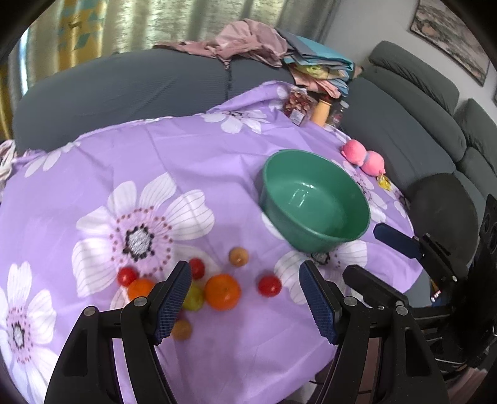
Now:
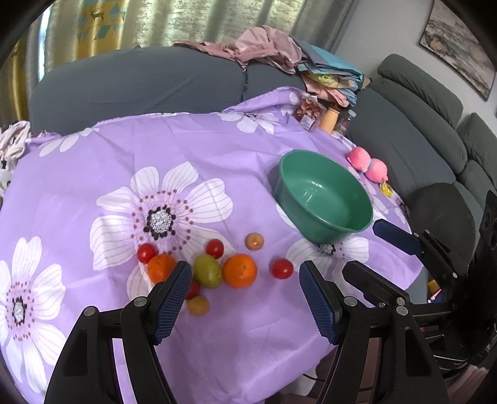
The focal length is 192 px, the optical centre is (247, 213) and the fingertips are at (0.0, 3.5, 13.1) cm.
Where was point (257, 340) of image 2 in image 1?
[245, 363]
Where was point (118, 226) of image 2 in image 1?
[98, 249]
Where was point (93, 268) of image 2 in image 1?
[77, 295]
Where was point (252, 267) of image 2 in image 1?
[236, 285]
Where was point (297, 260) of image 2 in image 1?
[286, 274]
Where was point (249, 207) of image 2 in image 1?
[233, 219]
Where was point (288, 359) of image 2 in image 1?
[276, 382]
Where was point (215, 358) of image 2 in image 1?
[203, 381]
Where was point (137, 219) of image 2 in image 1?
[116, 241]
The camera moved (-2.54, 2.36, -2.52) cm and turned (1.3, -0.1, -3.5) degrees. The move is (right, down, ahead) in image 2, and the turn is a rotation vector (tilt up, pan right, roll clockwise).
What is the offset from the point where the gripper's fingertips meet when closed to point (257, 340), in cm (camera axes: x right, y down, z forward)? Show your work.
In image 1: (245, 363)
Lens distortion: too large to triangulate
Depth by eye ≈ 19.2 cm
Right of the camera ≈ 1.2 cm
Down from the camera ≈ 15.1 cm
From the fingertips = (right, down, depth) − fingertips = (1.2, 15.1, 19.2) − (0.0, 3.5, 13.1) = (1.2, 11.6, 6.1) cm
Is that point where the fingertips would close? no
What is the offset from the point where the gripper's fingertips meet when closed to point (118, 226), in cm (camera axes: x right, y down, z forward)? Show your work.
In image 1: (98, 249)
Lens distortion: too large to triangulate
Depth by eye ≈ 22.7 cm
Right of the camera ≈ -18.3 cm
Down from the camera ≈ 1.8 cm
From the fingertips = (right, down, depth) − fingertips = (-18.3, 1.8, 22.7) − (0.0, 3.5, 13.1) = (-18.3, -1.7, 9.6) cm
Is that point where the fingertips would close? no
